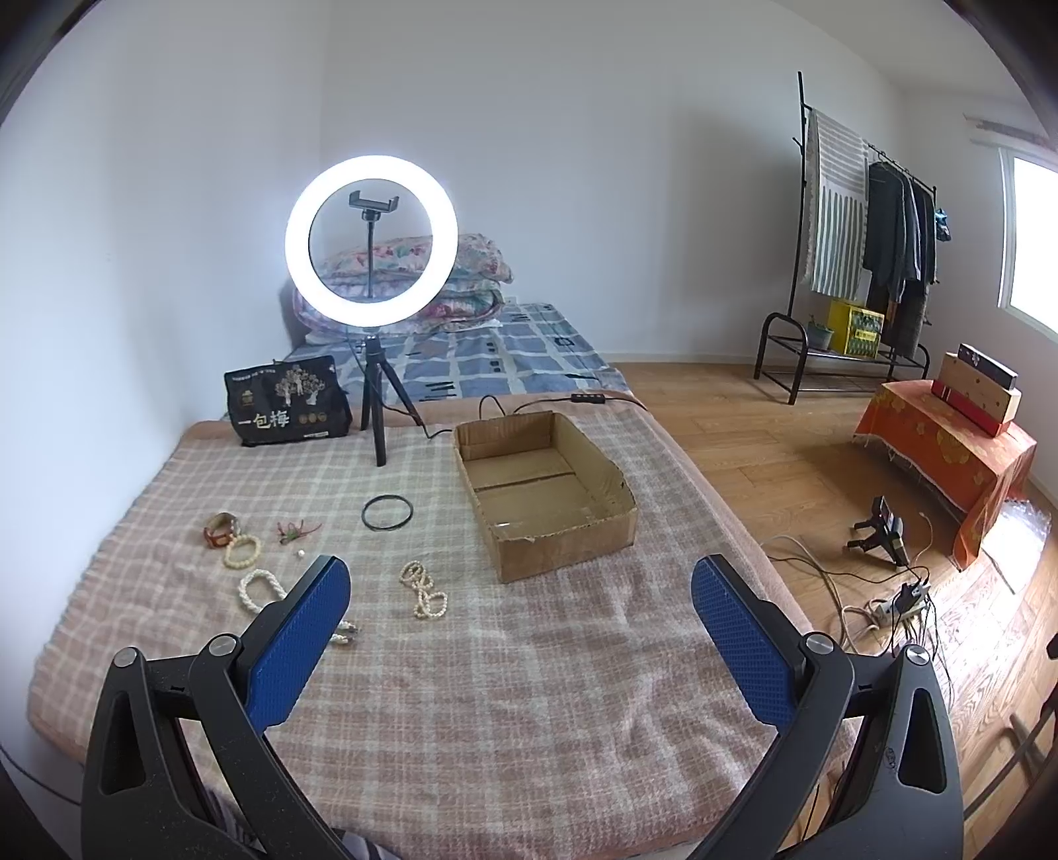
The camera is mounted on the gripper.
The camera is 338 mm above the bed.
